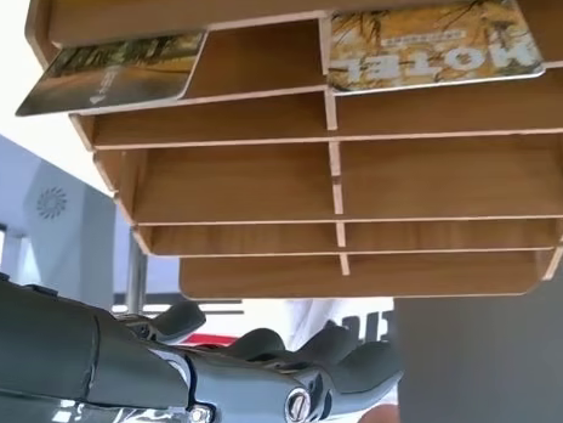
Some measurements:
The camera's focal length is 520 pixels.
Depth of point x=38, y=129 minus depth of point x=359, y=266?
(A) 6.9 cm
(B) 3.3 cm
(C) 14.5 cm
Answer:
C
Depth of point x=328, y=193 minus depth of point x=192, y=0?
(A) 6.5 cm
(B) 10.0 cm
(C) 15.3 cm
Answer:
A
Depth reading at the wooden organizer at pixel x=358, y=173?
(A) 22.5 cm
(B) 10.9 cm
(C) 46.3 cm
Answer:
A
